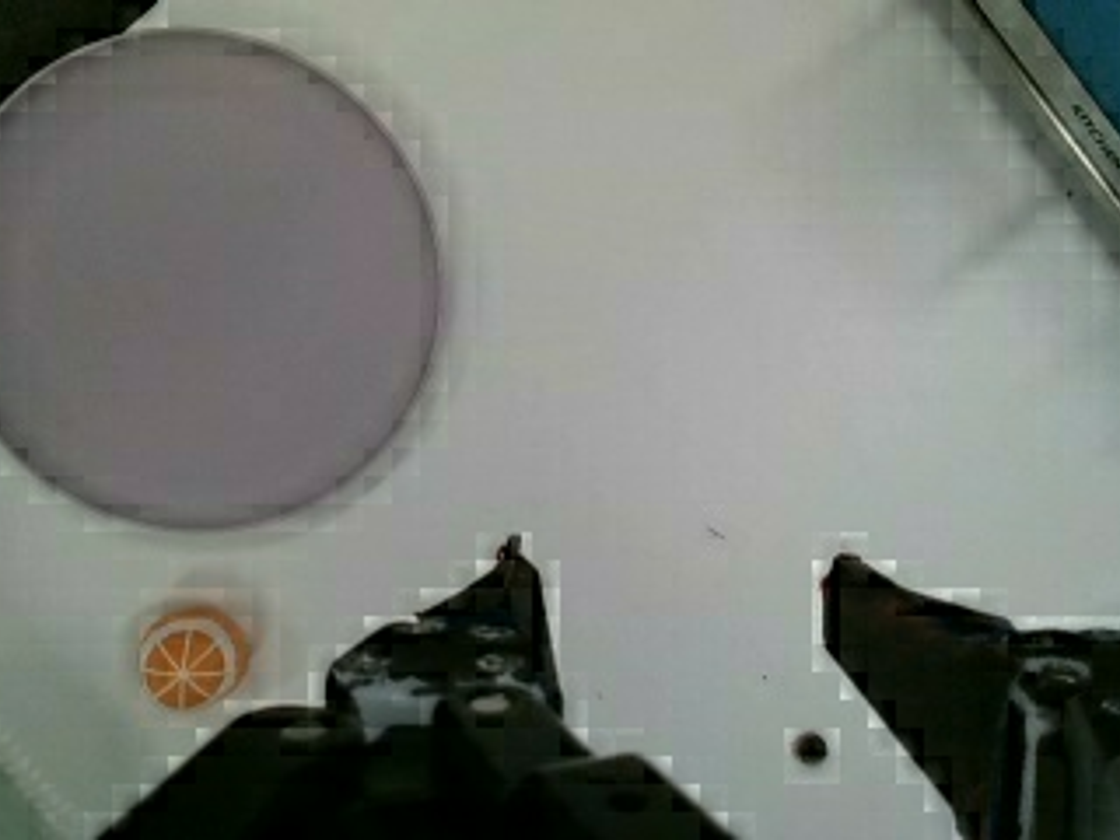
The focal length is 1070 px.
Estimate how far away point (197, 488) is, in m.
0.514
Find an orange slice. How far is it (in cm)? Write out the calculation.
Position in the image: (176, 677)
Edge pixels: (141, 658), (246, 658)
Size in the image = 246 - 141 = 105 px
True size ~ 5.0 cm
Depth = focal length * true size / size in the image = 1070 * 5.0 / 105 = 51.0 cm
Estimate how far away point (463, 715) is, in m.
0.106
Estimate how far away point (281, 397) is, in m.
0.515
